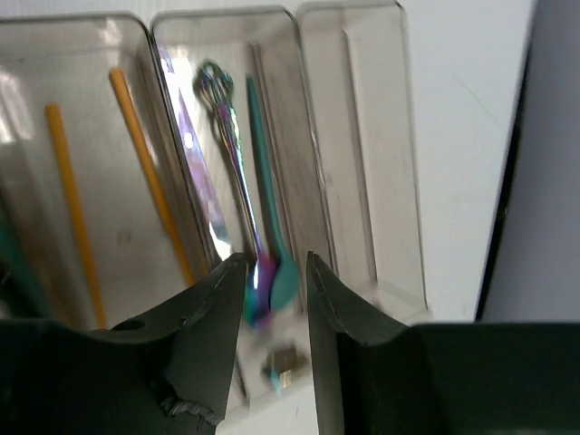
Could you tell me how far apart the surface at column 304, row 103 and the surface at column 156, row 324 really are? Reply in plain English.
That's roughly 0.169 meters.
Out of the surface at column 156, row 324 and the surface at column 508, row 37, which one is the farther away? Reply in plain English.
The surface at column 508, row 37, it's more distant.
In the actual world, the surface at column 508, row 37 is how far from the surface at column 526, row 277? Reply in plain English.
About 0.265 meters, straight-line.
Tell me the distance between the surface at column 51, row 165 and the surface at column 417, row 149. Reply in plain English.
0.292 meters or so.
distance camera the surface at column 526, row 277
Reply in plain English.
It's about 0.411 meters away.
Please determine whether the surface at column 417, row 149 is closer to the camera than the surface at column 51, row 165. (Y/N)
N
